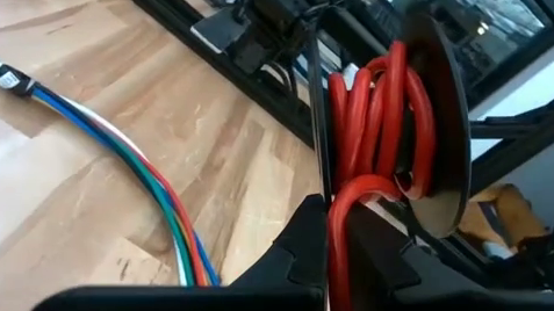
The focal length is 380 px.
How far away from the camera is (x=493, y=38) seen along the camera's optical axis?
3263 mm

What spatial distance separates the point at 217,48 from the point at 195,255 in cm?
31.2

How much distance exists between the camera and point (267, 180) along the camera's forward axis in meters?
0.43

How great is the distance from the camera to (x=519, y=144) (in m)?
0.50

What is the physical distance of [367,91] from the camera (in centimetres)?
10.5

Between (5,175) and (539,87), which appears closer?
(5,175)

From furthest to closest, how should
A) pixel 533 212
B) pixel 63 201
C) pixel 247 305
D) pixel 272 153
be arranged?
pixel 533 212, pixel 272 153, pixel 63 201, pixel 247 305

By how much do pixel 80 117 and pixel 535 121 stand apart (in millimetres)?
532

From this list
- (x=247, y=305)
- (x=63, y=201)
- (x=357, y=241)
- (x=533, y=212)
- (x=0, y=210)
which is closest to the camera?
(x=247, y=305)

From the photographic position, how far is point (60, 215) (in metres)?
0.25

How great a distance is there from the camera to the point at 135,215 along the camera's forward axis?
28.3 cm

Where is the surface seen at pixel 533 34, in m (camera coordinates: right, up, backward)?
(2.185, 1.033, -3.092)

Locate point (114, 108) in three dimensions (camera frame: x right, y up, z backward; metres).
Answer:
(-0.146, 0.042, -0.340)

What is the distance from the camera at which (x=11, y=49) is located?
0.30 meters

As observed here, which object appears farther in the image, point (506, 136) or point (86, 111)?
point (506, 136)

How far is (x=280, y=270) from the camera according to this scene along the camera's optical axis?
0.06m

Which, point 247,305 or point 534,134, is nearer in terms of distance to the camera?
point 247,305

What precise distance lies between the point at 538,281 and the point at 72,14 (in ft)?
2.54

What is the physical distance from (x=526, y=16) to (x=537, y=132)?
11.086ft

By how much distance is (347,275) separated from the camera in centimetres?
8.0

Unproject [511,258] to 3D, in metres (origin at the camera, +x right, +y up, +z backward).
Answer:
(0.419, -0.184, -0.662)

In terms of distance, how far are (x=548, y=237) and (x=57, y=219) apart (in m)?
0.71

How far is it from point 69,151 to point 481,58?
3754mm
